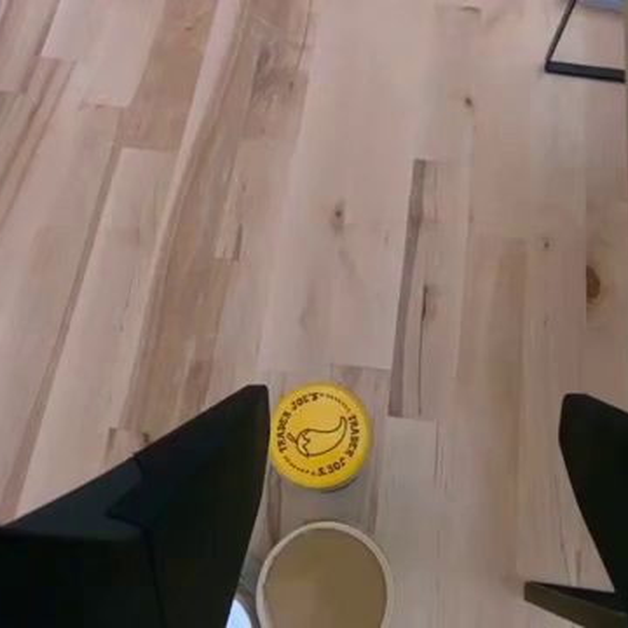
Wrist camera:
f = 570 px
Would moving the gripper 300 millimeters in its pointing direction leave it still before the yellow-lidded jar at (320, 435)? no
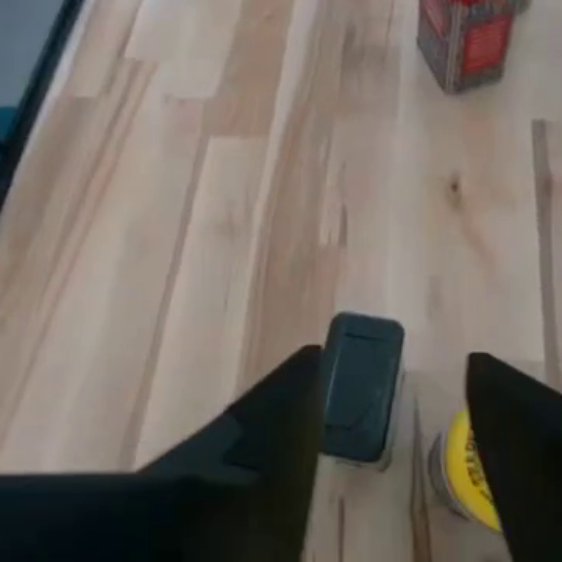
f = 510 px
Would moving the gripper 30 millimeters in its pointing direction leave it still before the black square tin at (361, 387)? yes
